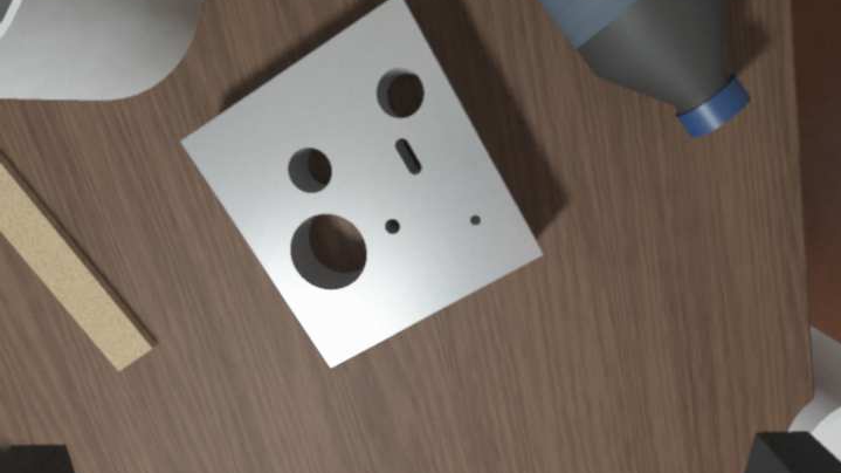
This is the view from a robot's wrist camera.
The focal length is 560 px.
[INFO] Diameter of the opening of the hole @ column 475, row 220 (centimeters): 0.6
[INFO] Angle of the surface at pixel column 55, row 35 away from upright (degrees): 0
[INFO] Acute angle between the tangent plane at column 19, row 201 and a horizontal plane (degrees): 0
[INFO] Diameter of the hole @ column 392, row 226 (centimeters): 0.8
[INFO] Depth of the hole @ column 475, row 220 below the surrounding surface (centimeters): 1.0
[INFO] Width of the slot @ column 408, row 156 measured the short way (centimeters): 0.7
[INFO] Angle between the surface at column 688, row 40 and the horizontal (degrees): 30
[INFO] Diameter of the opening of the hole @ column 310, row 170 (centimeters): 2.4
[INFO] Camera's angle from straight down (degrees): 13
